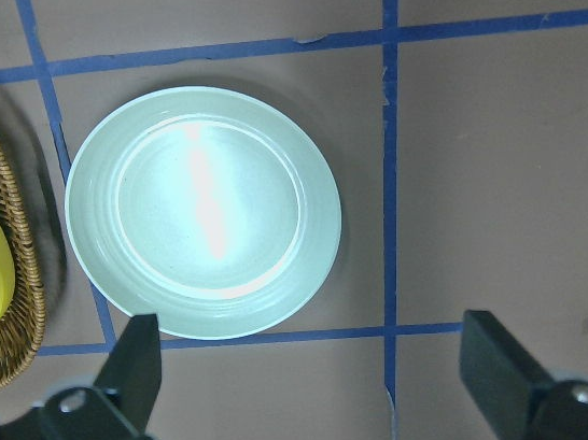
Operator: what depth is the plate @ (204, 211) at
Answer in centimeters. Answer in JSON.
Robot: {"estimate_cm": 37.7}
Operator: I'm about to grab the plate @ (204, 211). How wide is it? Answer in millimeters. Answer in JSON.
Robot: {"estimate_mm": 195}
